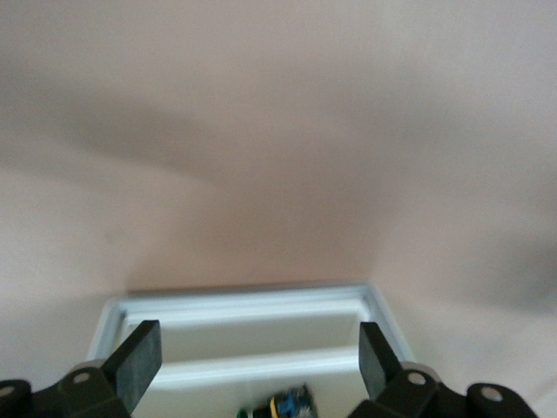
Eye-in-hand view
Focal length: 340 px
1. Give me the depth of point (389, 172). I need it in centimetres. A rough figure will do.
Around 31cm.
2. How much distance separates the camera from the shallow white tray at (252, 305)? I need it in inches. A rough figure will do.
Around 14in.
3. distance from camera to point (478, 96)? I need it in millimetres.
Around 277mm.
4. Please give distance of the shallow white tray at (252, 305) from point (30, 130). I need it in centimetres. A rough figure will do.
Around 25cm.
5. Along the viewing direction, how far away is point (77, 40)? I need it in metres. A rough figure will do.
Around 0.22m.
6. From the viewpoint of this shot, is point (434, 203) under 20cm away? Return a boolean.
False
